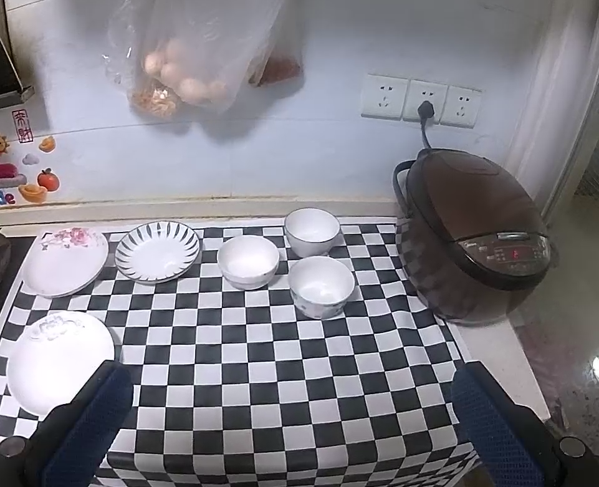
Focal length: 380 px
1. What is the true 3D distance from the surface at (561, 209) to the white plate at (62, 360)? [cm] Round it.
105 cm
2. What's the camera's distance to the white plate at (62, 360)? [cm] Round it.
56 cm
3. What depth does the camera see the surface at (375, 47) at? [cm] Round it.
66 cm
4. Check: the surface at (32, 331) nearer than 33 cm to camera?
nope
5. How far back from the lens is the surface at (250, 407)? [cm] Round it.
54 cm
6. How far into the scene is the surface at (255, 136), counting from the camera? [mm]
769 mm
